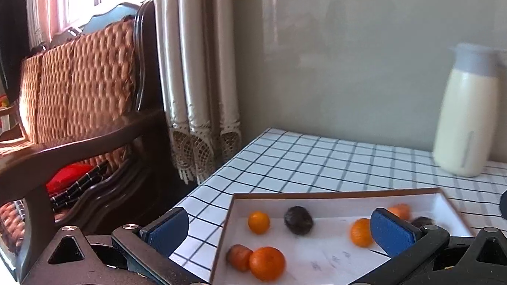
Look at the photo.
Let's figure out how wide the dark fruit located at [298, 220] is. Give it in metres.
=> approx. 0.037 meters
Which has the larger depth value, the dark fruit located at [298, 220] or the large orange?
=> the dark fruit
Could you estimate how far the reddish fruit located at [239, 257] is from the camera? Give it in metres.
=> approx. 0.307 meters
